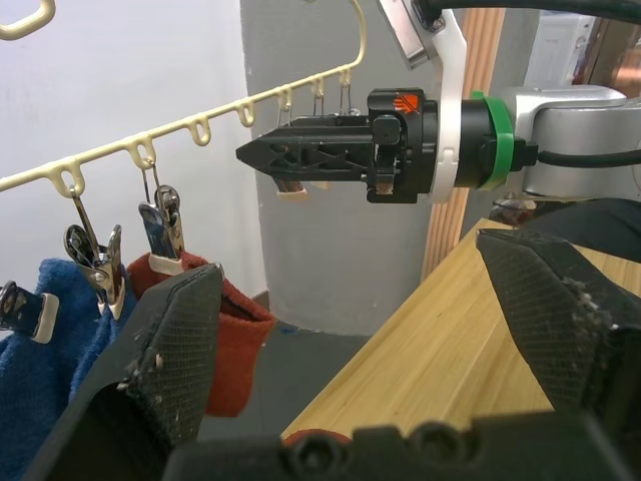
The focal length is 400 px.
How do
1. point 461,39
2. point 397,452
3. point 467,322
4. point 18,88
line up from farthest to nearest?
1. point 18,88
2. point 467,322
3. point 461,39
4. point 397,452

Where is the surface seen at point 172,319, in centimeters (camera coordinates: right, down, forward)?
(-2.8, 1.5, 7.5)

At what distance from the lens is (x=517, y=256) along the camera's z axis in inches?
3.50

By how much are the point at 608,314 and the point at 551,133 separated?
0.18 m

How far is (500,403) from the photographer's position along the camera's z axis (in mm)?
365

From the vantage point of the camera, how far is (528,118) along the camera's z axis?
210mm

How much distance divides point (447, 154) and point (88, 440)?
0.641ft

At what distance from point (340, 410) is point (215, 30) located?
2.599 feet

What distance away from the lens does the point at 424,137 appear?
8.16 inches

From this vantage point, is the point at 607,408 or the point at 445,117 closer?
the point at 607,408

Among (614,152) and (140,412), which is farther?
(614,152)

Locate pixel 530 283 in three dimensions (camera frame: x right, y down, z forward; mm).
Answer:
(45, 9, 83)

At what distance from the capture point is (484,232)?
0.357ft

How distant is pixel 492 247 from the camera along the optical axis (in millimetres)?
103

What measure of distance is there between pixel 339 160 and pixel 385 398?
0.808 ft

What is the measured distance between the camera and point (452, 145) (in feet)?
0.68

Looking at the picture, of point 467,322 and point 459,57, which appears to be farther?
point 467,322

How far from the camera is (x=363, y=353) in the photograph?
0.41 metres

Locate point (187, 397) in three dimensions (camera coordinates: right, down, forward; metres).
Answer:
(-0.026, 0.031, 0.078)

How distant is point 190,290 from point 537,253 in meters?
0.07

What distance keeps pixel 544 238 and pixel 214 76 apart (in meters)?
0.89

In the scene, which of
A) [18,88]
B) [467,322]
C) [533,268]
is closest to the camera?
[533,268]

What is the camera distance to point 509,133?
20.5 centimetres
